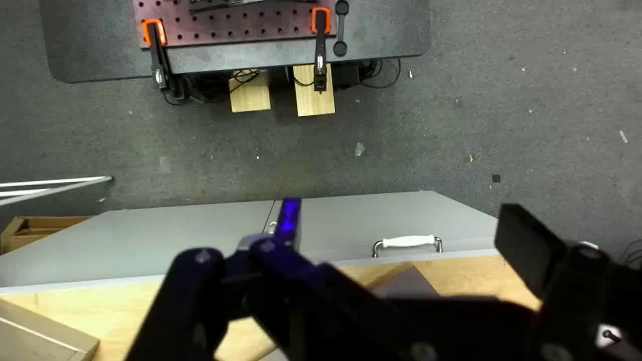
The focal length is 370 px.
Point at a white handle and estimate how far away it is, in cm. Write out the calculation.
Position in the image: (409, 241)
Edge pixels: (382, 243), (435, 239)
Size in the image = √((435 - 382)² + (243 - 239)²) = 53 px
Real size ≈ 10.3 cm
Depth = focal length · real size / size in the image = 370 · 10.3 / 53 = 71.9 cm
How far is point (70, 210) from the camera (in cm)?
161.3
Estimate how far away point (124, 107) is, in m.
1.58
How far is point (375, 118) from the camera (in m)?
1.61
